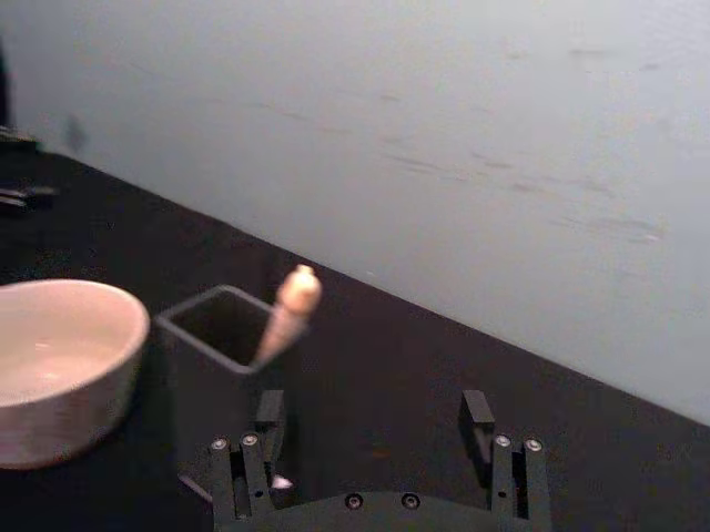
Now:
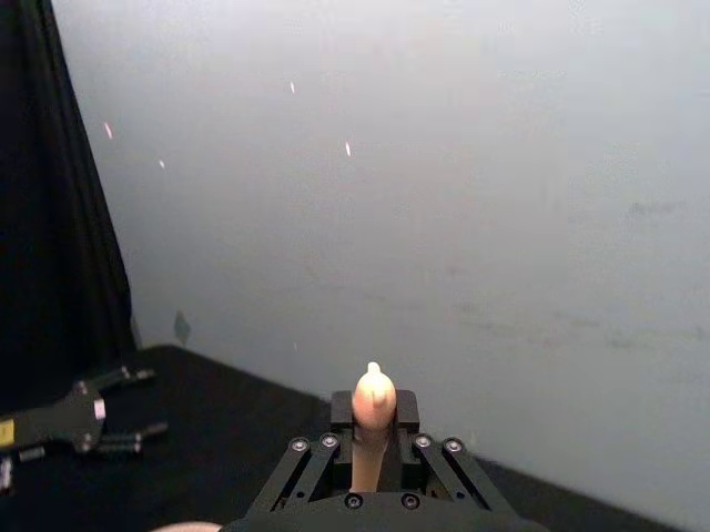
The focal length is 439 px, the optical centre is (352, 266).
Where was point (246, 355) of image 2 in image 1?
[150, 172]
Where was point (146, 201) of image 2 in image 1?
out of view
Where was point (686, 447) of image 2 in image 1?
[548, 284]
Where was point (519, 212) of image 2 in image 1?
[466, 39]
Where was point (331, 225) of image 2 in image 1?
[266, 28]
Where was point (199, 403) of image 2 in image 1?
[91, 209]
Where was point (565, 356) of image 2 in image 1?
[472, 195]
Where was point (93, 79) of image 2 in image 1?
out of view
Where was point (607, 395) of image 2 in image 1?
[499, 235]
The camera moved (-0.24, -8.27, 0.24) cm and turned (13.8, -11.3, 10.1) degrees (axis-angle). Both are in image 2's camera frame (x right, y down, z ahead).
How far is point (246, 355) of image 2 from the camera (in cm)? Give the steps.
Same point in image 1: (150, 172)
Lens distortion: small
Without the rotation = (150, 172) rotated by (-13.8, 11.3, -10.1) degrees = (246, 308)
Disparity in y = 308 - 355 = -47 px
Pixels from centre = 308 - 266 = 42 px
Depth = (focal length * move down - pixels from centre * move ahead) / disparity = (439 * (-8.27) - 42 * 0.24) / (-47) = (-3630.53 - 10.08) / (-47) = -3640.61 / (-47) = 77.5 cm
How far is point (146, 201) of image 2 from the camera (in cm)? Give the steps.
Same point in image 1: out of view, so can't triangulate
Estimated depth ~ 84.4 cm
